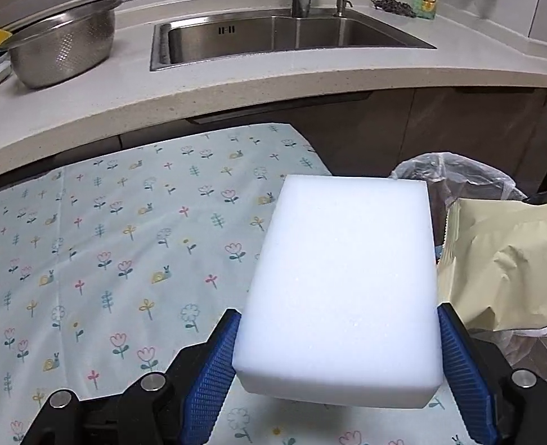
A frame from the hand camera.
Of the surface at (477, 404) and the surface at (117, 46), the one nearer the lens is the surface at (477, 404).
The depth at the surface at (538, 168) is 79.4 cm.
Seen from the camera, the surface at (297, 394) lies at a depth of 10.6 cm.
The distance from the camera to the surface at (494, 116) is 67.1 cm.
